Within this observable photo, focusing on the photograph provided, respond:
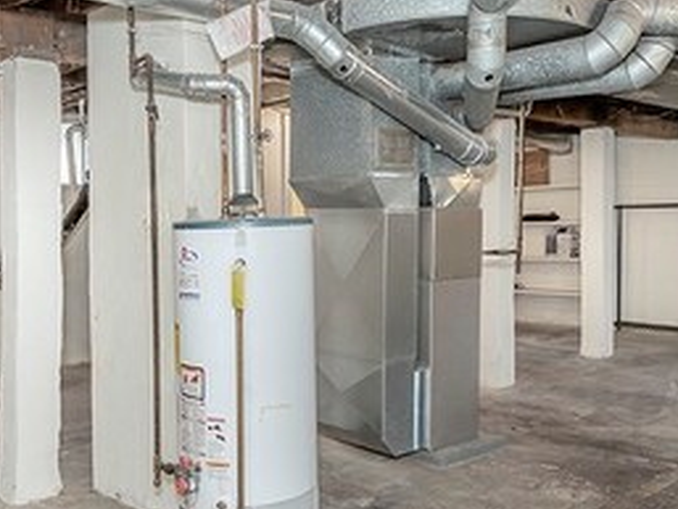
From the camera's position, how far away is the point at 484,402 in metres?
5.70

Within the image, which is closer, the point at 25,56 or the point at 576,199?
the point at 25,56

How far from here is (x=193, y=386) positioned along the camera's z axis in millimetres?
2857

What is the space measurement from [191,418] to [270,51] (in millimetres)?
2069

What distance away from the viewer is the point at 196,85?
3269 millimetres

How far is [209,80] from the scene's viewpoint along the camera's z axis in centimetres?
323

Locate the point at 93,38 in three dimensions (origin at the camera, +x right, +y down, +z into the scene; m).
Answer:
(-1.16, -1.02, 3.68)

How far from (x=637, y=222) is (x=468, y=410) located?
529 cm

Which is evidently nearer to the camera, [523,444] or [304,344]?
[304,344]

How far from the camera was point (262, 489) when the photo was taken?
2.83 metres

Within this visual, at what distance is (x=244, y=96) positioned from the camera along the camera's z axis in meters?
3.21

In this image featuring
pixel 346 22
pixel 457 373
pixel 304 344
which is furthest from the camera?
pixel 457 373

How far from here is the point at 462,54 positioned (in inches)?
168

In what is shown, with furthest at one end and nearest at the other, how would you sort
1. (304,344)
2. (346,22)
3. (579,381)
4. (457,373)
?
1. (579,381)
2. (457,373)
3. (346,22)
4. (304,344)

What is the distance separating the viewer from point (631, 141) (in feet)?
29.6

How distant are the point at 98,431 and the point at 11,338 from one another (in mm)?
604

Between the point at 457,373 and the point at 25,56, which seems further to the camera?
the point at 457,373

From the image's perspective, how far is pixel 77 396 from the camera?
18.8 feet

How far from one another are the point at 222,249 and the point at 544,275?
703 centimetres

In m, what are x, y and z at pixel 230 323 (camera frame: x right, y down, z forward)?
(-0.39, 0.24, 2.79)

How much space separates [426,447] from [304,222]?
6.52ft

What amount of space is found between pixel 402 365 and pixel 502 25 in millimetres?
1988

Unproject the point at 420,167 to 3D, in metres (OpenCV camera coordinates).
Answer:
(0.46, -0.49, 4.45)
